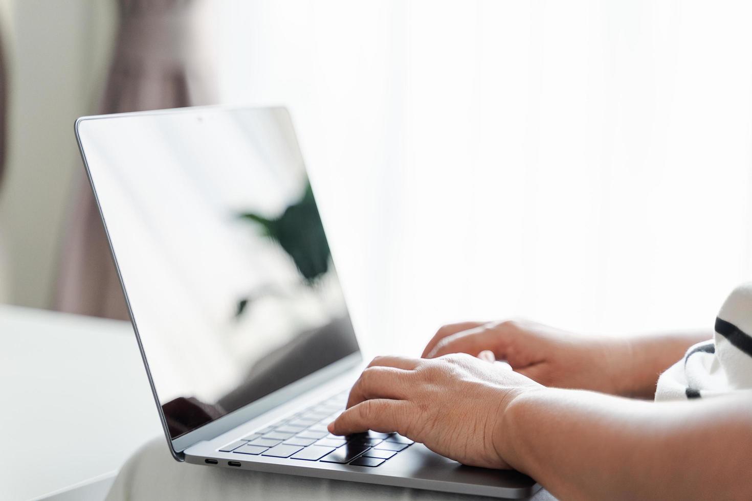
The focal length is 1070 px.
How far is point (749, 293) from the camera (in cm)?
57.7
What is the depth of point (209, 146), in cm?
73.1
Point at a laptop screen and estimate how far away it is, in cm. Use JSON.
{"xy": [218, 254], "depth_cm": 70.0}
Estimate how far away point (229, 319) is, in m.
0.695
